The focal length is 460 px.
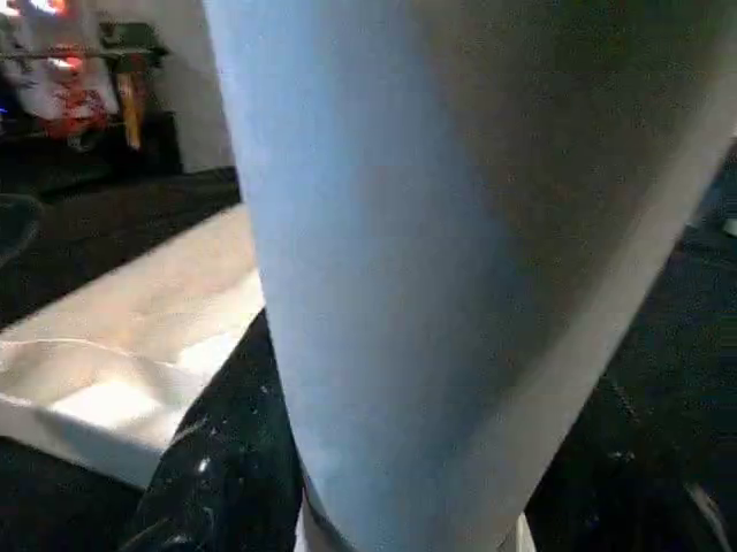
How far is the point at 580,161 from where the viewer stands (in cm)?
4.0

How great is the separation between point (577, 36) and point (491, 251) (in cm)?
1.9

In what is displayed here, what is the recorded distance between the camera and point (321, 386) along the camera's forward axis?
2.39 inches

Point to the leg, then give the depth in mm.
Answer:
(461, 230), 43 mm

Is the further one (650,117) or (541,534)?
(541,534)

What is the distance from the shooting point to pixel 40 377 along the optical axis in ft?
0.86

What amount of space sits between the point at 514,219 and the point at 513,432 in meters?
0.03

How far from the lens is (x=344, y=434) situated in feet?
0.21

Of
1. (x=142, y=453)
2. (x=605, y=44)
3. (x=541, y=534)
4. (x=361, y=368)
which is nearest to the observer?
(x=605, y=44)

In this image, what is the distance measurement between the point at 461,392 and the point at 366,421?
0.045 feet

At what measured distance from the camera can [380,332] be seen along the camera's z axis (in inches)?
2.03

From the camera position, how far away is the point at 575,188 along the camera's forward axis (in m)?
0.04

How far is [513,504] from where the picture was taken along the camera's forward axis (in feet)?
0.25

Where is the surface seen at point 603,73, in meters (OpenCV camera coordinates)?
(0.018, -0.016, 0.035)

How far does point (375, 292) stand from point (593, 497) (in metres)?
0.05

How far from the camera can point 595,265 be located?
46 millimetres

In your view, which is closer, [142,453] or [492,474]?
[492,474]

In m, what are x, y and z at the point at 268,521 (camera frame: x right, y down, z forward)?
(-0.015, 0.035, 0.066)
